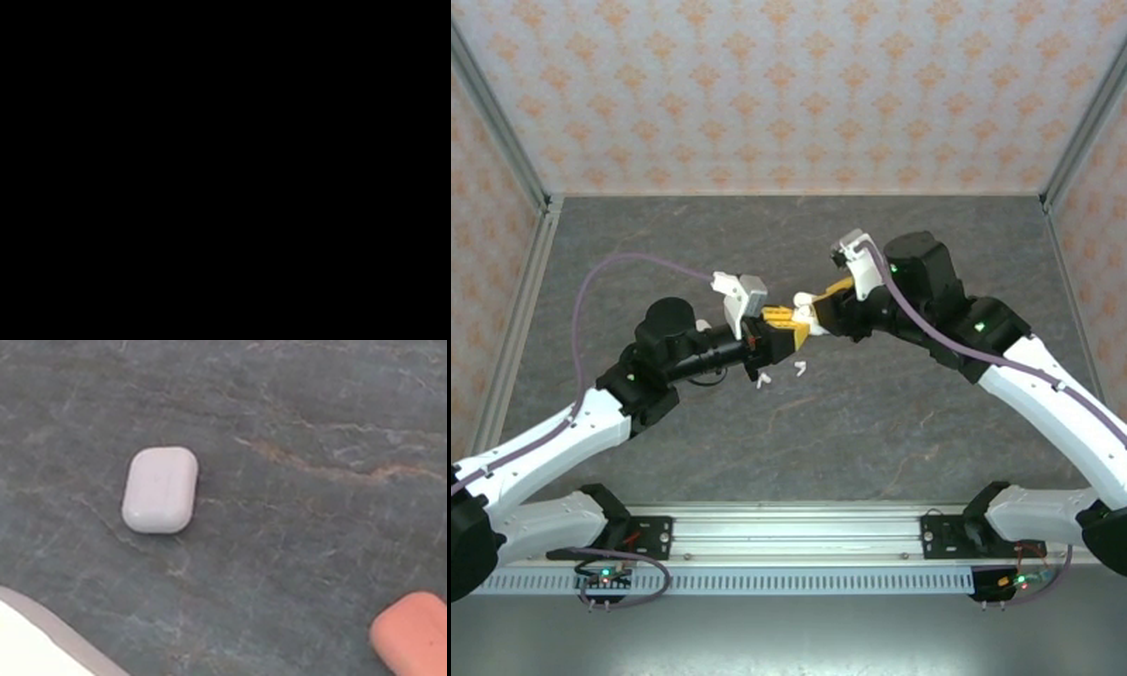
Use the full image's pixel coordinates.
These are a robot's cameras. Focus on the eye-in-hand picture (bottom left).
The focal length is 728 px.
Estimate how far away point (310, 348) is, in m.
0.52
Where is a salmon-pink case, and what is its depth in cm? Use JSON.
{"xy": [429, 650], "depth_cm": 36.8}
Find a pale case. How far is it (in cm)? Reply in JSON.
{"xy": [162, 487], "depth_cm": 45.3}
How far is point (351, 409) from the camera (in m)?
0.48
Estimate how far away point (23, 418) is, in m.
0.53
